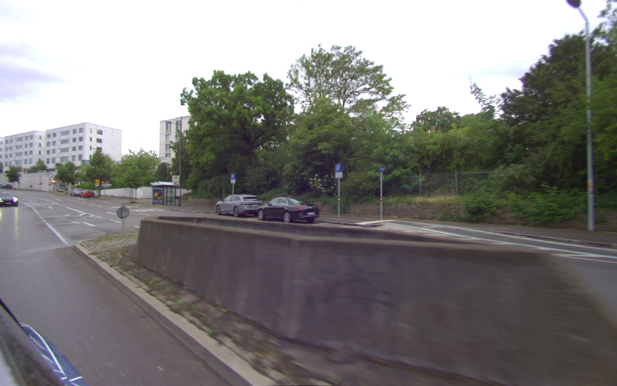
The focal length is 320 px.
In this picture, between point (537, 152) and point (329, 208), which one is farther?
point (329, 208)

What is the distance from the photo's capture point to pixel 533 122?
56.1 ft

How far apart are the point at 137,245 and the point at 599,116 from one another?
53.6 ft

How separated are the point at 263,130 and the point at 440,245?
30.3 m

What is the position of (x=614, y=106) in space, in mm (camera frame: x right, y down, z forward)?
(11311, -3000, 11662)

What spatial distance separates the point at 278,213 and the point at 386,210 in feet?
22.9

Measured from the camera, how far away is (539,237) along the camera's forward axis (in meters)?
11.1

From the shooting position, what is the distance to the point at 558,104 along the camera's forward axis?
599 inches

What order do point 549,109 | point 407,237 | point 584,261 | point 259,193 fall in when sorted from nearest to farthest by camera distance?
1. point 584,261
2. point 407,237
3. point 549,109
4. point 259,193

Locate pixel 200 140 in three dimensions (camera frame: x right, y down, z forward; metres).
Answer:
(-12.24, -5.93, 37.92)

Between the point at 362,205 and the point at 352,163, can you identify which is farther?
the point at 352,163

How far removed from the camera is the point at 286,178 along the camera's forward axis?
29.4 m

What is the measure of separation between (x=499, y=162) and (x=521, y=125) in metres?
2.56

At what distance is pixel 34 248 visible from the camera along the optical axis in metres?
10.2

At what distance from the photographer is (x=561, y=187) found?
48.6 feet

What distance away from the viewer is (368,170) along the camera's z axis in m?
22.1

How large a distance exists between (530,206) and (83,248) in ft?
56.4

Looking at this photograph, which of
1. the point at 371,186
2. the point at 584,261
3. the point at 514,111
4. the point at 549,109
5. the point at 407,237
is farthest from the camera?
the point at 371,186

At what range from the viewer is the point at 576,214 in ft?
42.1

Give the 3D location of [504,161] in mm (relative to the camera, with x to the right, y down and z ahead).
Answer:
(11076, -1646, 17685)

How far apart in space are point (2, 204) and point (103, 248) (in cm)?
4555

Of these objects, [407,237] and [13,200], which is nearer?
[407,237]

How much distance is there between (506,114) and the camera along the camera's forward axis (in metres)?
18.9
